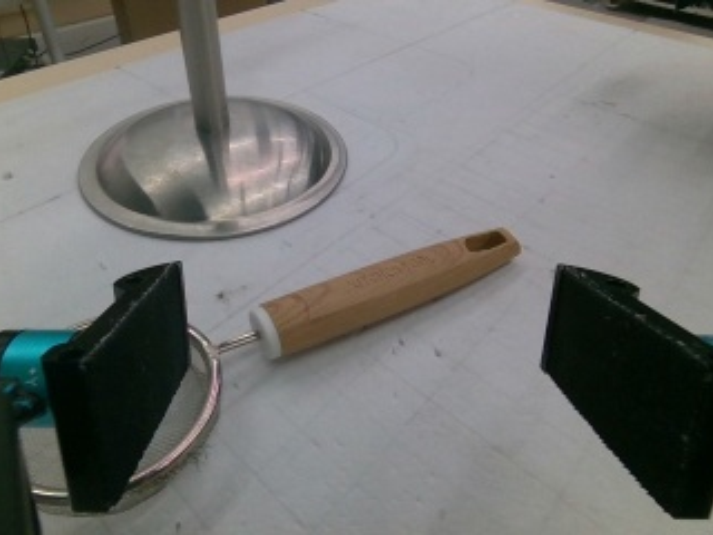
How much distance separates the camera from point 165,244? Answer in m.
0.217 metres, roughly.
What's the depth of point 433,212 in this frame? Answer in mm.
Its depth is about 250 millimetres.
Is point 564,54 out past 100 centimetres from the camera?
No.
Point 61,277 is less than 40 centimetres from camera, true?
Yes.
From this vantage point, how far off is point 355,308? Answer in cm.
17.8 centimetres or so.
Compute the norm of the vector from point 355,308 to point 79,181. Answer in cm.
approx 17.0 centimetres
